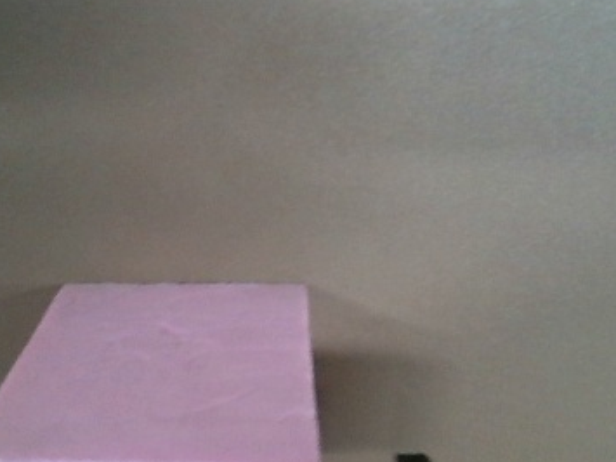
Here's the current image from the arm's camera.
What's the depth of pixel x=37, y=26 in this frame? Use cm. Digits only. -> 13.7
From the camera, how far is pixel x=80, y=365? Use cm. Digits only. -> 13.0
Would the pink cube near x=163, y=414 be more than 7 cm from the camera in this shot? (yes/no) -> yes
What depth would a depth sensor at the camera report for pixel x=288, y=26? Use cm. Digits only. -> 13.9
